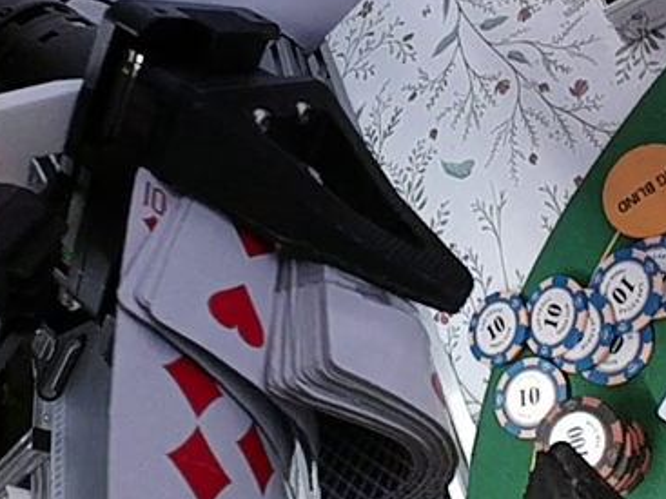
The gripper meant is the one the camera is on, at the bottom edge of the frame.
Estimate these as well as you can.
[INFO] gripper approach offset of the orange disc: 18.1 cm
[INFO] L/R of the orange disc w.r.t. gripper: right
